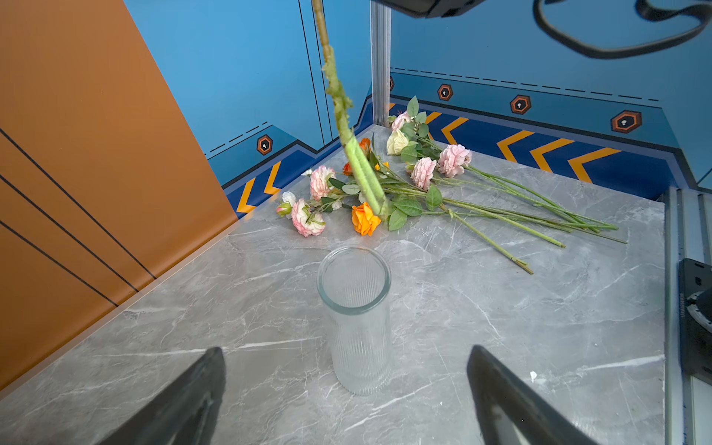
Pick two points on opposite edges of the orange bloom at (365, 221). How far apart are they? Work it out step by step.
Physical size ~ 6.0 cm
Opposite edges: (354, 207), (373, 231)
Size in the image = sqrt((373 - 354)**2 + (231 - 207)**2) = 31 px
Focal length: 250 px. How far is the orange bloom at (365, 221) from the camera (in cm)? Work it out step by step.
Distance from the camera = focal length * physical size / size in the image = 250 * 6.0 / 31 = 48.4 cm
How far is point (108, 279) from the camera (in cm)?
46.2
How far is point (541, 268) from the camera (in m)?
0.43
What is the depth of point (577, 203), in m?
0.52
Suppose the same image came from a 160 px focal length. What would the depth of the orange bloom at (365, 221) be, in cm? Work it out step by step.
Distance from the camera = focal length * physical size / size in the image = 160 * 6.0 / 31 = 31.0 cm
